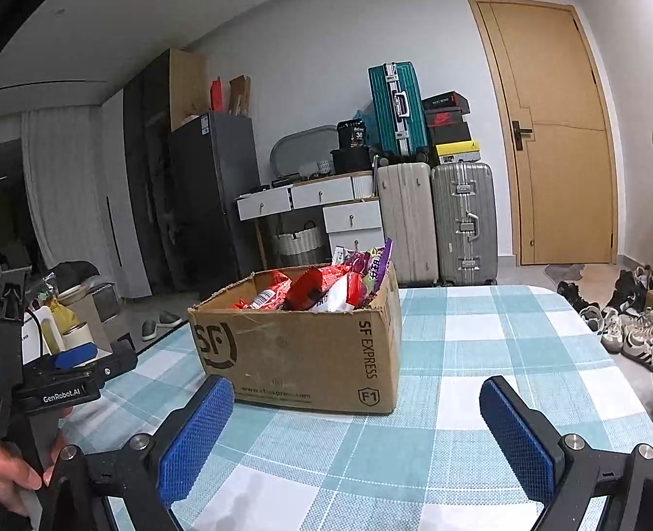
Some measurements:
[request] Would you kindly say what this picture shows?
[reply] It shows a room seen from a gripper's camera, with an open box of shiny wrapped packets on a table in front and luggage and furniture behind.
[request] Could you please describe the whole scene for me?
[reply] Two black gripper fingers with blue pads reach in over a table covered in a blue and white checked cloth, where an open cardboard box holds red and purple packets. Behind it are stacked suitcases, a white set of drawers, a tall dark cabinet and a closed wooden door. Several pairs of shoes sit on the floor to the right, and part of a person's hand shows at the lower left.
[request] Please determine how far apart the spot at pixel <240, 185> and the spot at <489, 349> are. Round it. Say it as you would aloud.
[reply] two hundred eighteen centimetres
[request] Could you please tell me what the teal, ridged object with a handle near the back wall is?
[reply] A teal hard-shell suitcase
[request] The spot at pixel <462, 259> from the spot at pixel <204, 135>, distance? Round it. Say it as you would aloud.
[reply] one hundred ninety-one centimetres
